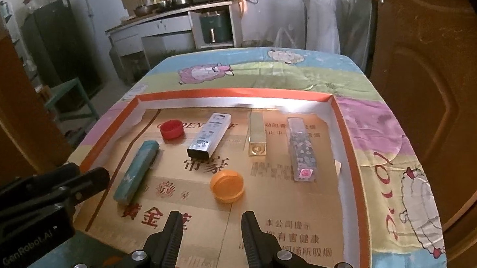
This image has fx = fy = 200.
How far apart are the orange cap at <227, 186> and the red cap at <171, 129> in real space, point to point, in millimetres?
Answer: Around 115mm.
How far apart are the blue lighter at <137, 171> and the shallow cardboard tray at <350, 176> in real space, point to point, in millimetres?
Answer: Around 215mm.
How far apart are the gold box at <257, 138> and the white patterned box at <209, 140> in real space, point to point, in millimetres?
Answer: Around 51mm.
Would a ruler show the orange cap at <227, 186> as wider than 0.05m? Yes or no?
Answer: no
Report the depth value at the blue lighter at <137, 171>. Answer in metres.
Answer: Around 0.207m.
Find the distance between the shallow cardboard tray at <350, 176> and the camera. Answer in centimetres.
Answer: I'd estimate 15.7cm.
